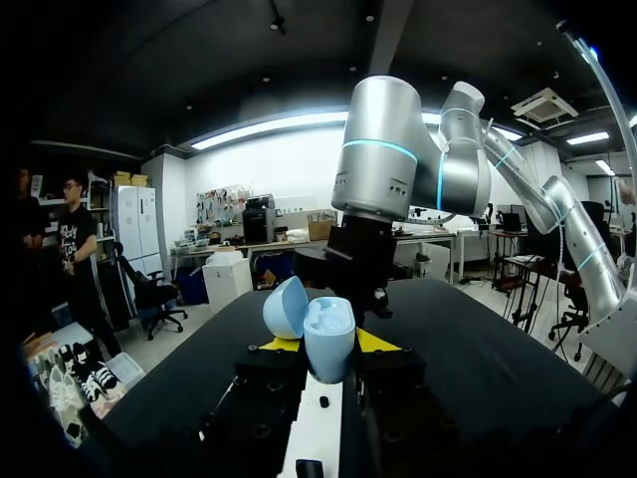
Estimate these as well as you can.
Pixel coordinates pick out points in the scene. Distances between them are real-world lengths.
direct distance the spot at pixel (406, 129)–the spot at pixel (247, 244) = 2.80 m.
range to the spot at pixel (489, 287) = 2.26 m.
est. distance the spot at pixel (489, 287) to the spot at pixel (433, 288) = 2.51 m.
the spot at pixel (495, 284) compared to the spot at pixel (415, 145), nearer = The spot at pixel (415, 145).
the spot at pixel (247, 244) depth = 2.71 m.
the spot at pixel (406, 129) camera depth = 0.20 m.
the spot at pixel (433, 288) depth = 0.57 m.
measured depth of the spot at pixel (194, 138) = 2.56 m.
